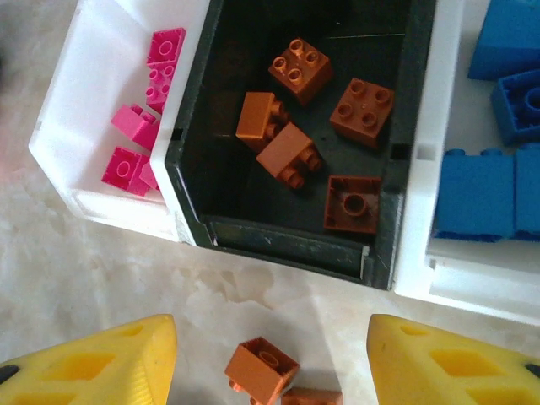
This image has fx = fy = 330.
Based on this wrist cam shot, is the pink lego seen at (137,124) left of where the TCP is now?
yes

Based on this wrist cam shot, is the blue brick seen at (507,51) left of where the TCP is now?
no

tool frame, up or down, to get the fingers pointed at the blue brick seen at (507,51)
up

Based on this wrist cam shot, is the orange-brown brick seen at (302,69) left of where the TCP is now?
no

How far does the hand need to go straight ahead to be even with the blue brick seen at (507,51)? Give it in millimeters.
around 118 mm

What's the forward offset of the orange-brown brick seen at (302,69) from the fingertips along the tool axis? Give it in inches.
around 6.8 in

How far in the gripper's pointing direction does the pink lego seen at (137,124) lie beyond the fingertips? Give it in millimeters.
around 189 mm

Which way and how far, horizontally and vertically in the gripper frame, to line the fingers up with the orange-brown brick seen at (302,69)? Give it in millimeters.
22 mm to the right, then 58 mm up

